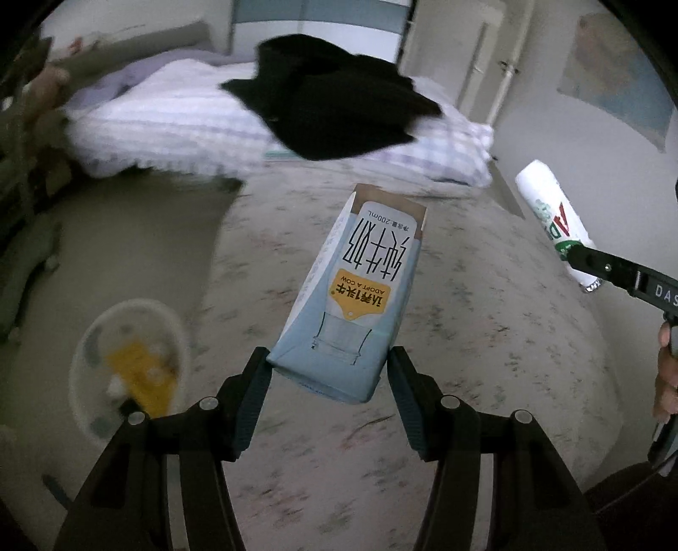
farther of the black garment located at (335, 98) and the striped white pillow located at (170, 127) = striped white pillow
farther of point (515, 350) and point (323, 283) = point (515, 350)
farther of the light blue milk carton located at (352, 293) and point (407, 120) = point (407, 120)
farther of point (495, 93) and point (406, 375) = point (495, 93)
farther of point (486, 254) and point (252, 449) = point (486, 254)
